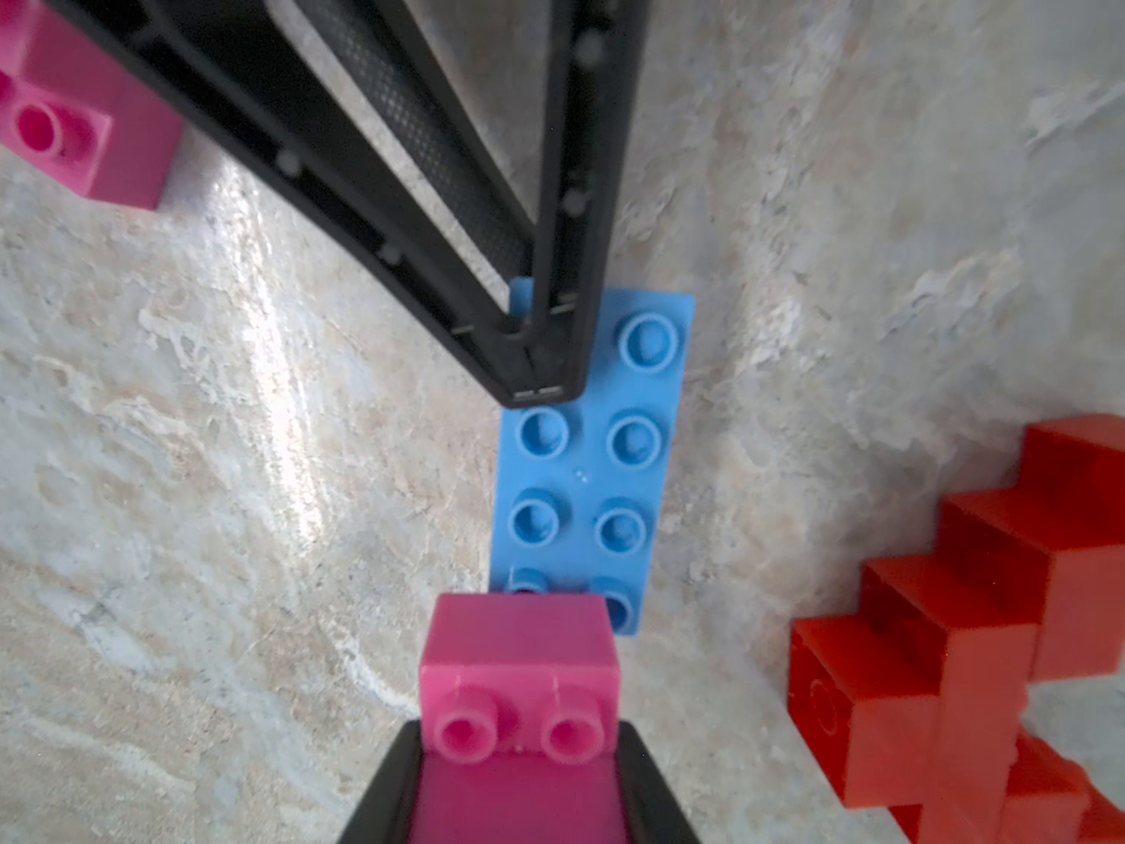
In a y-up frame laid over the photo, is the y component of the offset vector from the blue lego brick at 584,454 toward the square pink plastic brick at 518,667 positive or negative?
Negative

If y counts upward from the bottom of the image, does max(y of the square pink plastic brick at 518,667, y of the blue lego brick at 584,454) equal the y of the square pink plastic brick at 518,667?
No

